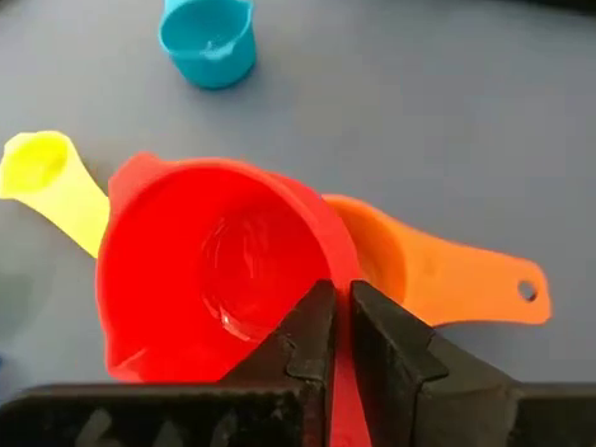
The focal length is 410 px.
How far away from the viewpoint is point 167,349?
0.134 m

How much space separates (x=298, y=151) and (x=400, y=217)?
86 mm

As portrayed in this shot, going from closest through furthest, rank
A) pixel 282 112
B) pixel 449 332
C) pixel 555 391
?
pixel 555 391 → pixel 449 332 → pixel 282 112

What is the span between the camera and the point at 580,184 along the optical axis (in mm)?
245

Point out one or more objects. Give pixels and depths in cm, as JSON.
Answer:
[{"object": "orange cup", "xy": [454, 280], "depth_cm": 17.5}, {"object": "red cup", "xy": [214, 280], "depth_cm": 15.2}]

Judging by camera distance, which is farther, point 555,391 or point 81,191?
point 81,191

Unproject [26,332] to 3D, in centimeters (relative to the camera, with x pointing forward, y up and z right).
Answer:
(25.3, -6.7, -16.7)

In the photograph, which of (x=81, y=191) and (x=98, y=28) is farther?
(x=98, y=28)

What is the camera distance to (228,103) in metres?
0.319

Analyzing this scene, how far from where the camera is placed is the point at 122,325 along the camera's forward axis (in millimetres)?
128

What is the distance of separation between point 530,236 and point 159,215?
20.6cm

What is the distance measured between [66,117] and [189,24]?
126 mm

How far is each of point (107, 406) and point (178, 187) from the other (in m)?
0.101

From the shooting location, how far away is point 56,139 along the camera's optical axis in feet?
0.974

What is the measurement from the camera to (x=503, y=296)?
0.173m

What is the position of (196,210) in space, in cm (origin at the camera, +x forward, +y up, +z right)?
(14.1, 0.5, -3.5)

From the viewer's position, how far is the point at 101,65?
0.362m

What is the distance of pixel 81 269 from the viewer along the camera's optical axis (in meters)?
0.268
